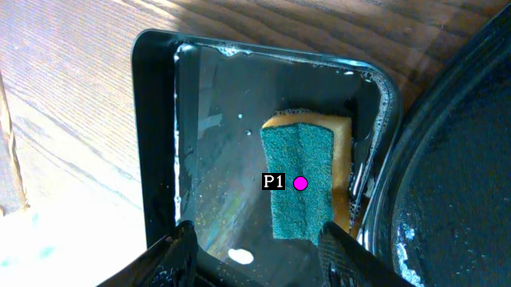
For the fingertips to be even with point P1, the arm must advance 7 cm.
